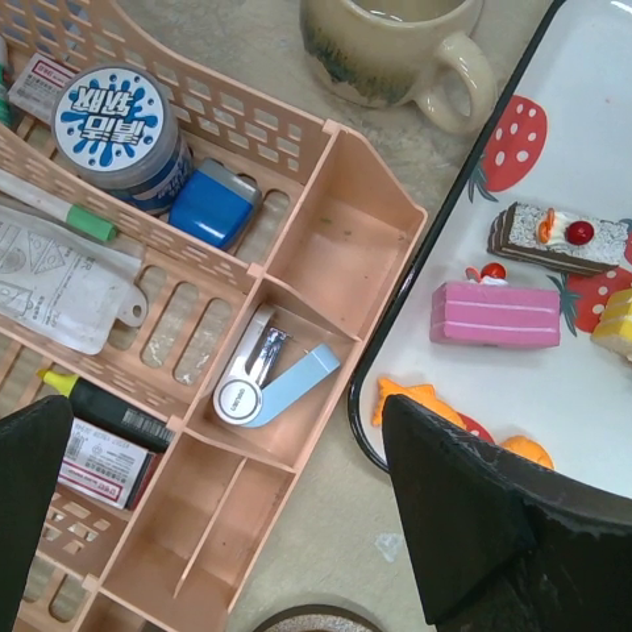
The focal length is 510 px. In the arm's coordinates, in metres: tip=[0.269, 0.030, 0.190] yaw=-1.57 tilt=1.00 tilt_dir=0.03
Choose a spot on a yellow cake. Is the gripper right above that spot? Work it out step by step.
Yellow cake: pixel (631, 329)
Going straight down, the gripper lands at: (247, 406)
Offset right in the image ≈ 0.216 m
Offset up in the image ≈ 0.041 m
Image right, in the arm's axes = (cos(yaw), sin(yaw)) = (cos(-1.57), sin(-1.57)) = (0.001, -1.000)
Image up, in the arm's axes = (-sin(yaw), cos(yaw)) = (1.000, 0.001)
Move = offset right * image right + offset up * image up = 0.216 * (0.001, -1.000) + 0.041 * (1.000, 0.001) = (0.041, -0.216) m
Goal = tip + move = (0.269, 0.030) + (0.041, -0.216) = (0.310, -0.186) m
Distance to move = sqrt(0.041^2 + (-0.216)^2) = 0.220 m
Lined up (within 0.02 m)? 0.220 >= 0.02, so no
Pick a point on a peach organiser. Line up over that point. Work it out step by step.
Peach organiser: pixel (323, 253)
Going straight down, the gripper lands at: (247, 406)
Offset right in the image ≈ 0.046 m
Offset up in the image ≈ 0.096 m
Image right, in the arm's axes = (cos(yaw), sin(yaw)) = (cos(-1.57), sin(-1.57)) = (0.001, -1.000)
Image up, in the arm's axes = (-sin(yaw), cos(yaw)) = (1.000, 0.001)
Move = offset right * image right + offset up * image up = 0.046 * (0.001, -1.000) + 0.096 * (1.000, 0.001) = (0.096, -0.046) m
Goal = tip + move = (0.269, 0.030) + (0.096, -0.046) = (0.365, -0.016) m
Distance to move = sqrt(0.096^2 + (-0.046)^2) = 0.106 m
Lined up before moving (within 0.02 m)? 0.106 >= 0.02, so no
